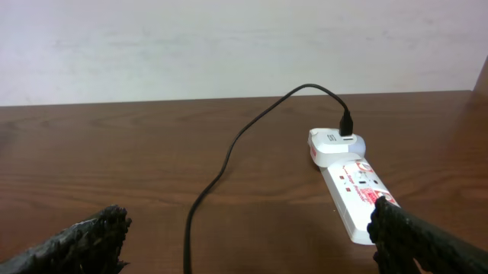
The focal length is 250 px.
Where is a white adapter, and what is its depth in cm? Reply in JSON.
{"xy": [356, 186], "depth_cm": 30.0}
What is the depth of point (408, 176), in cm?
35.0
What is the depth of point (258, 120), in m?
0.511
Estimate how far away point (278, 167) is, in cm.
37.8
